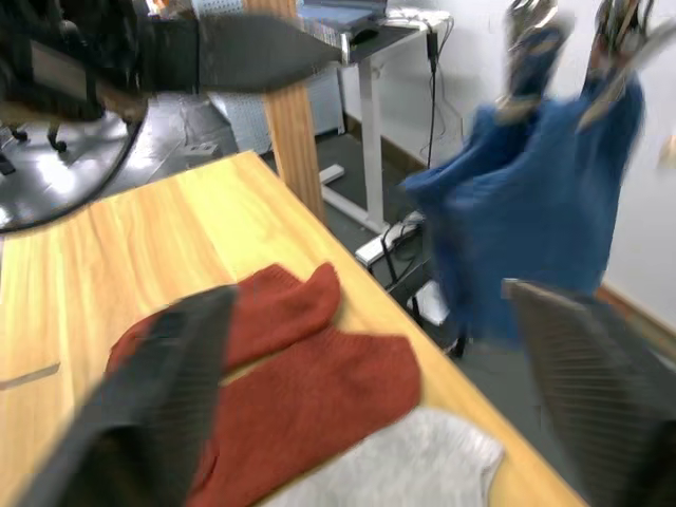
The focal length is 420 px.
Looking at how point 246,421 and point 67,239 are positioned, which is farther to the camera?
point 67,239

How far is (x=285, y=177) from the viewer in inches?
19.18

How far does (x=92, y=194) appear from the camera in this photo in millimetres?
197

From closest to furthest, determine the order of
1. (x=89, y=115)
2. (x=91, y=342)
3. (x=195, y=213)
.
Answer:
(x=89, y=115)
(x=91, y=342)
(x=195, y=213)

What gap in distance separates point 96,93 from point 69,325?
28.6cm

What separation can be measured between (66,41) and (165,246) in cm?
31.6

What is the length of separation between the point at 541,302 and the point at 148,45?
0.14 meters

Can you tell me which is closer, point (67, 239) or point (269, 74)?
point (269, 74)

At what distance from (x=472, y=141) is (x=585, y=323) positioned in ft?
0.46

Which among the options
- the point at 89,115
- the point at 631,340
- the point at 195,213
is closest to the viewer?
the point at 631,340

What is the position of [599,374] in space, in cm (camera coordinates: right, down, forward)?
(4.5, 2.2, 7.1)

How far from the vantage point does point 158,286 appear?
36.5cm

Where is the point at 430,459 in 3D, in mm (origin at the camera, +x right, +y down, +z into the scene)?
(55, 127, 248)

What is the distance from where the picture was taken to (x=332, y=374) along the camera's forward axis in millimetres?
290

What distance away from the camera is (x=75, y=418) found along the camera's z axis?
0.06 meters

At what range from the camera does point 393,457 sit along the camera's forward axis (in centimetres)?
25.1

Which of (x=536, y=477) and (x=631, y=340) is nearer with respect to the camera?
(x=631, y=340)

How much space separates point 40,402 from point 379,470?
0.25 m

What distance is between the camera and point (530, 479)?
0.24m

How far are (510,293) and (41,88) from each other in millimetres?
138

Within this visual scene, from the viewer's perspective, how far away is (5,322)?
35.0cm

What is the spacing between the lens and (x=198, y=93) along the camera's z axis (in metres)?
0.14

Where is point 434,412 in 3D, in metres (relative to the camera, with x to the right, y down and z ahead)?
(0.062, 0.106, 0.269)
